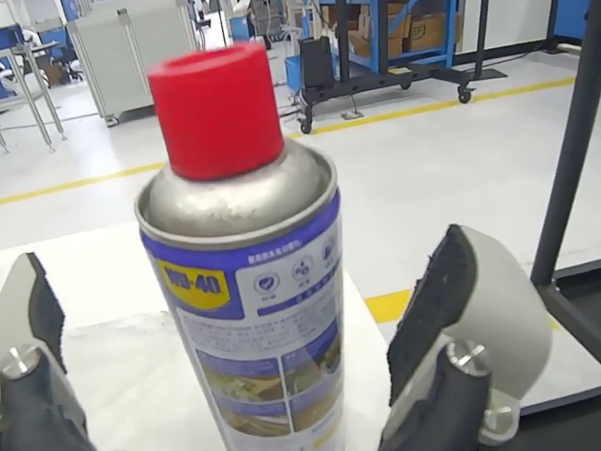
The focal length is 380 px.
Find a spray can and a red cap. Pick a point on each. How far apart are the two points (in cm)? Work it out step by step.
Spray can: pixel (239, 221), depth ≈ 9.9 cm
Red cap: pixel (214, 102), depth ≈ 9.3 cm
Difference across the image ≈ 3.0 cm
Depth difference = 9.9 - 9.3 = 0.6 cm
Distance = sqrt(difference across the image^2 + depth difference^2) = sqrt(3.0^2 + 0.6^2) = 3.1 cm
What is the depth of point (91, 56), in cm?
322.5
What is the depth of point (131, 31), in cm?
317.6
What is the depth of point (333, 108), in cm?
260.3
